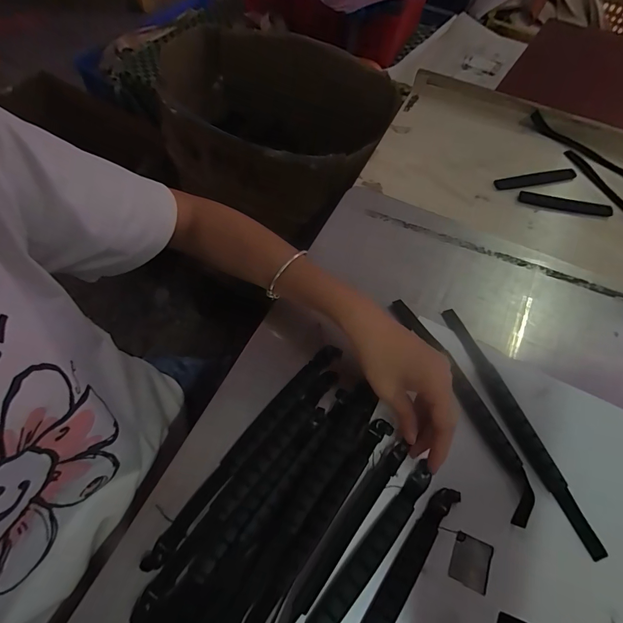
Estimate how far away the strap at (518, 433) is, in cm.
34.6
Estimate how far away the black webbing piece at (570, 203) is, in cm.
49.3
